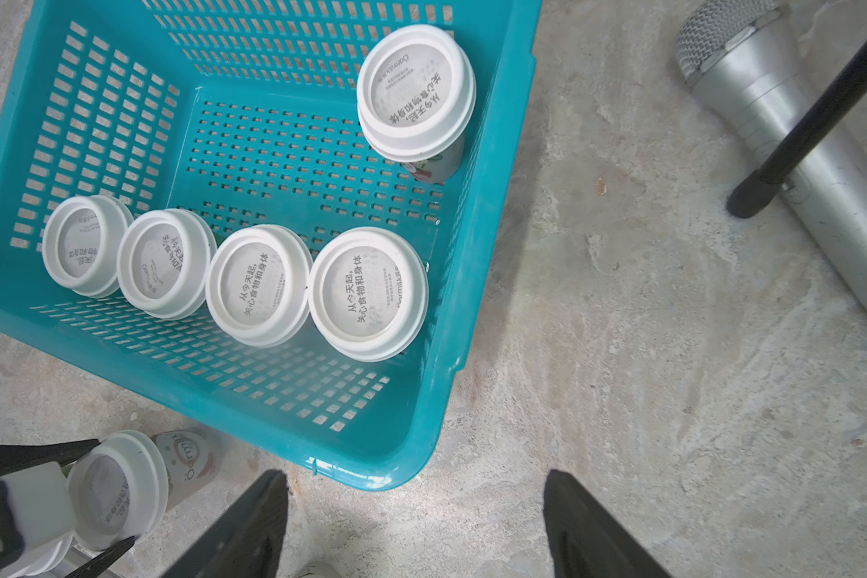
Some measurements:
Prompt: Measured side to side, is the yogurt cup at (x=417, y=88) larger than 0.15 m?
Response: No

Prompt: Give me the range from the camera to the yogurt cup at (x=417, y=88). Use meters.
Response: 0.211 m or so.

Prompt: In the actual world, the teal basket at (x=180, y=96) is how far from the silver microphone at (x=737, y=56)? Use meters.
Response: Looks like 0.437 m.

